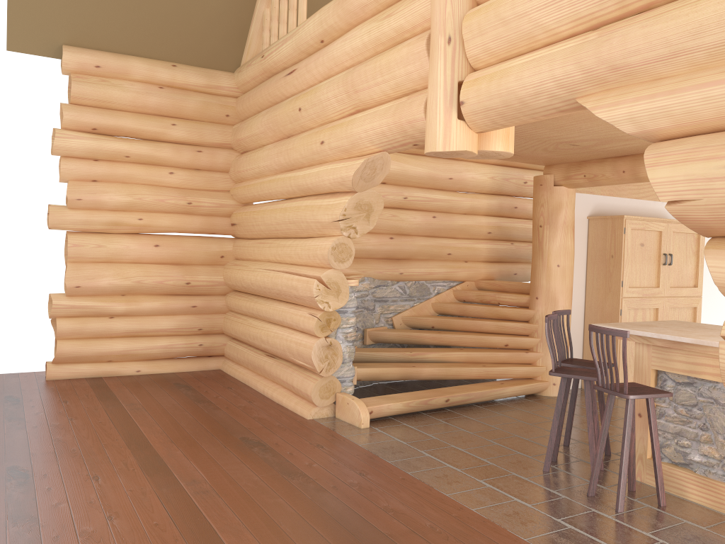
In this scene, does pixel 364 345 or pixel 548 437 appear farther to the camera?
pixel 364 345

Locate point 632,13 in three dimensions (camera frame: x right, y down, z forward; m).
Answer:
(1.52, -1.45, 3.53)

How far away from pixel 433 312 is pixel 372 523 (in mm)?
5081

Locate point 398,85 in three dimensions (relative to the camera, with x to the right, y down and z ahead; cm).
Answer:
(31, -162, 546)

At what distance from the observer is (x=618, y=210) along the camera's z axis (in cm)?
906

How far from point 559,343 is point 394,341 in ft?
9.62

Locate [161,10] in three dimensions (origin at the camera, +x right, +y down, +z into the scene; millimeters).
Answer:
(-2668, -3455, 8315)

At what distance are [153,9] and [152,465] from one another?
6006mm

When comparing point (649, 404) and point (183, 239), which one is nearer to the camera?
point (649, 404)

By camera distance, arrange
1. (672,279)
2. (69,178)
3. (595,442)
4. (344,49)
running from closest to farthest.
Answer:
(595,442) → (344,49) → (69,178) → (672,279)

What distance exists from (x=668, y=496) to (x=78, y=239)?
742 centimetres

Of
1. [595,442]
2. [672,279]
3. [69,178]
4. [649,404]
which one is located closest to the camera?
[649,404]

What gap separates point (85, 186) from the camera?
27.4ft

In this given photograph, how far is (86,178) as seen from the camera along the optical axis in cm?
838

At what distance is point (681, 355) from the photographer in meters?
4.88

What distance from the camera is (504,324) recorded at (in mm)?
8446

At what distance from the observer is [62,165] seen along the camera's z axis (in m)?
8.19

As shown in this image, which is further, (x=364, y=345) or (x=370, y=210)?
(x=364, y=345)

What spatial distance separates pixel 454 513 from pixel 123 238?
6223mm

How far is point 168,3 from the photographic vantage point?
8.28 meters

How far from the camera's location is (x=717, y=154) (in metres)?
2.91

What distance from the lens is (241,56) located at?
30.0 ft

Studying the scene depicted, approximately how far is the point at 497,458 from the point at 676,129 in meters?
3.44
